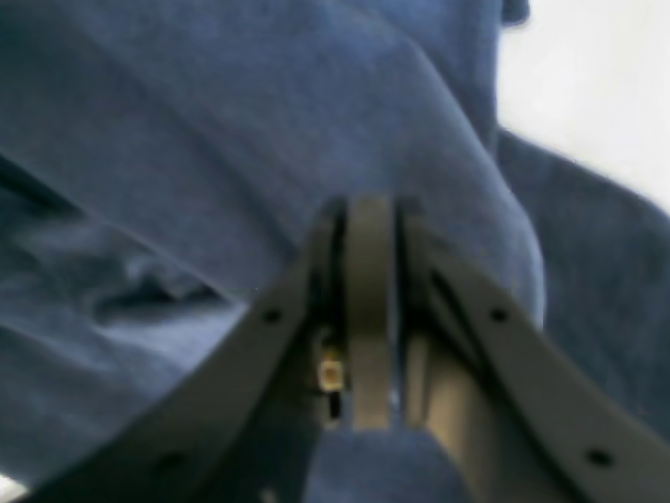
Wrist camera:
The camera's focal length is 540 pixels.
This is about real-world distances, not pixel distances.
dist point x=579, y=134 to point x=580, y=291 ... 2 inches.
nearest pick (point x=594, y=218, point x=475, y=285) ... Point x=475, y=285.
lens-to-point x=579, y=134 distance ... 7 inches.
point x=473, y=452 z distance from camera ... 3 inches.
